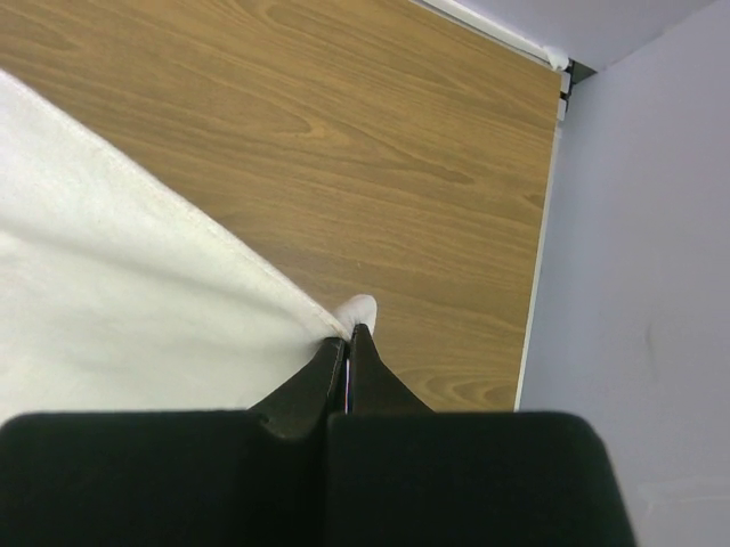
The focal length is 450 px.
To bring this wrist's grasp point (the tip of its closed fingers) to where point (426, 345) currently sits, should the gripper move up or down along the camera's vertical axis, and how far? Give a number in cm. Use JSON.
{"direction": "down", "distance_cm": 3.2}

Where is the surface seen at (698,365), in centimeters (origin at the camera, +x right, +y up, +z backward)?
(20.8, -5.6, -27.8)

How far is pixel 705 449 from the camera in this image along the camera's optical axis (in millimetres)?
263

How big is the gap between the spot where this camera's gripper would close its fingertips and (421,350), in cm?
19.1

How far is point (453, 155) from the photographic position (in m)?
0.358

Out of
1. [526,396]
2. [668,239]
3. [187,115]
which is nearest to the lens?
[187,115]

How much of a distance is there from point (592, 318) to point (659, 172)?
0.123 m

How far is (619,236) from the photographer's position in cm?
35.8

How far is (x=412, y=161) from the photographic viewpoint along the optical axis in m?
0.344

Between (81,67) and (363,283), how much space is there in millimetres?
223

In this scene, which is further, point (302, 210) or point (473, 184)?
point (473, 184)

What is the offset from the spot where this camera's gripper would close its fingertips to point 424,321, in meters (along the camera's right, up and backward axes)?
(0.048, -0.015, -0.185)

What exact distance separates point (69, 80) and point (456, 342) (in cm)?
31.0

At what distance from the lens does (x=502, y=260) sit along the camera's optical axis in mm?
364

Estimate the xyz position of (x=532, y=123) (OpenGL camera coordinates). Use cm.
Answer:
(14.3, 13.3, -38.9)

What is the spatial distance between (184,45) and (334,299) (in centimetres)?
19.7

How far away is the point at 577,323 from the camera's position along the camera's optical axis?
37.3cm

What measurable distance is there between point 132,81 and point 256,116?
3.06 inches

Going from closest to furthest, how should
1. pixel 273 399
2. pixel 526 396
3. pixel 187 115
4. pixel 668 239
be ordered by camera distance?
pixel 273 399
pixel 187 115
pixel 668 239
pixel 526 396

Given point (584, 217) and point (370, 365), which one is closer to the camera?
point (370, 365)

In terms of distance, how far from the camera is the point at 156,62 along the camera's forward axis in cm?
28.7

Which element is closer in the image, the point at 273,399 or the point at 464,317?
the point at 273,399

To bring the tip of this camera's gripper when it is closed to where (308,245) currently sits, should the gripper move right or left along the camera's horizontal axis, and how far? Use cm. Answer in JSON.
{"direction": "left", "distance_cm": 3.5}

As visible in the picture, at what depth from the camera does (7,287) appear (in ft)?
0.582

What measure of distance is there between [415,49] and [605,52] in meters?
0.183

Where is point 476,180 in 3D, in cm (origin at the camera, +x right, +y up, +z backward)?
(8.8, 7.7, -36.3)

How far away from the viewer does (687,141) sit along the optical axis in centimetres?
32.2
